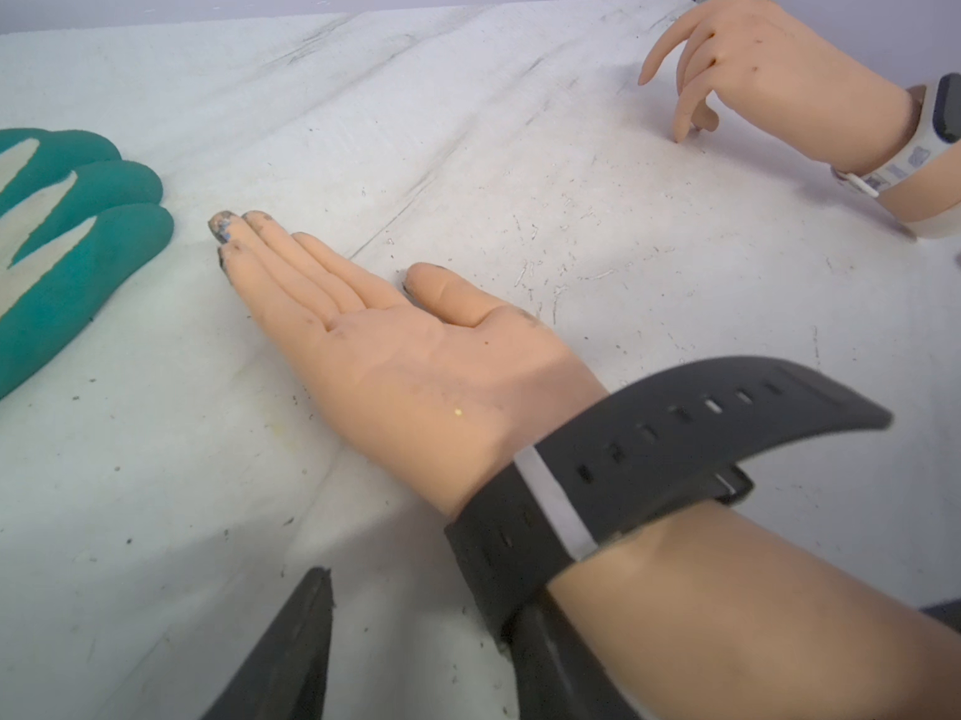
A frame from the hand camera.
What translation, sideways and vertical only, points the jaws at the watch at (647,454)?
=> 0.043m to the right; 0.035m up
